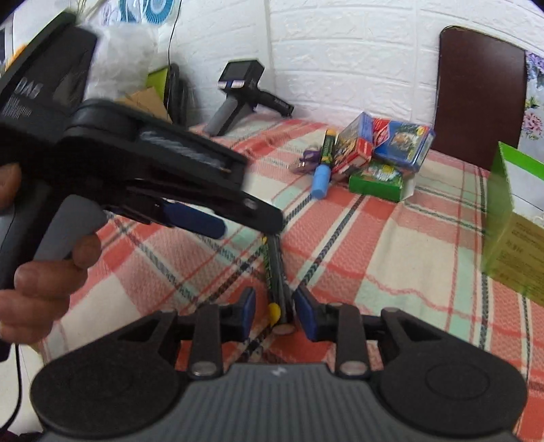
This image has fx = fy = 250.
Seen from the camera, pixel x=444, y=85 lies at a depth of 30.4 centimeters.
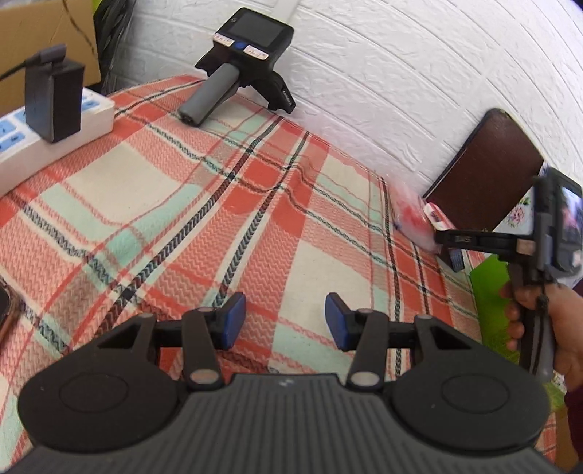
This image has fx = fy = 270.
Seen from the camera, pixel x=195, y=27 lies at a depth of 35.8 centimeters.
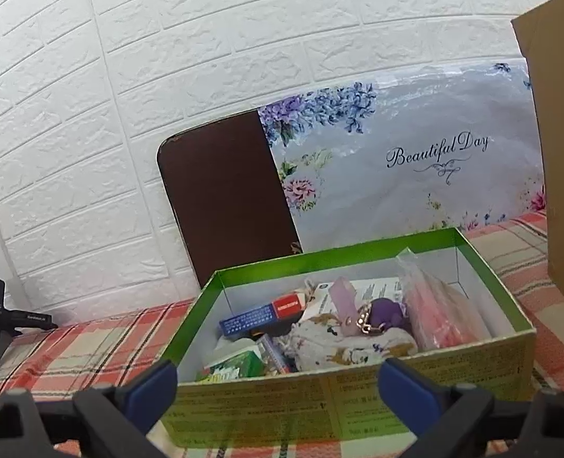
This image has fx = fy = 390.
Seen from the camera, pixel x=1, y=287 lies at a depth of 53.4 centimeters.
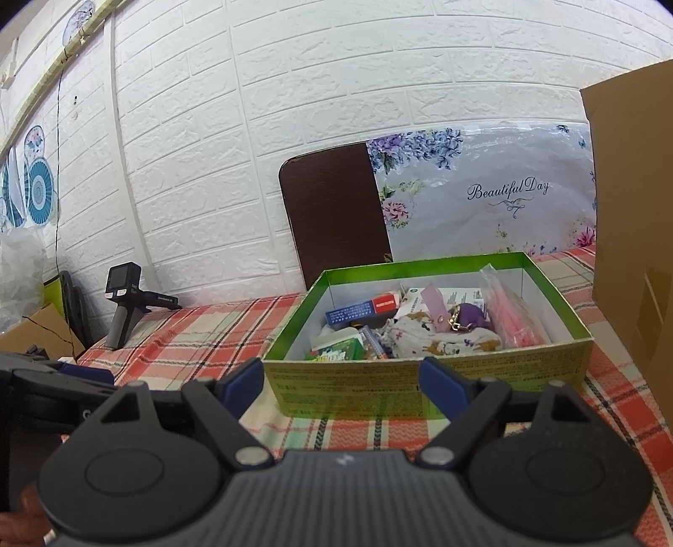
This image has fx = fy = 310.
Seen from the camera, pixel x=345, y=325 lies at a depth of 38.6 centimeters.
